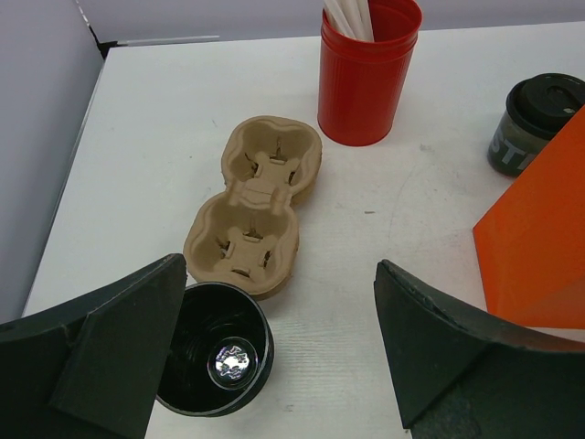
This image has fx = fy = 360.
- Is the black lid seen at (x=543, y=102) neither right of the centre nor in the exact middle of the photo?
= no
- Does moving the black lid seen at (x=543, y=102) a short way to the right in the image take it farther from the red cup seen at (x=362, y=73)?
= yes
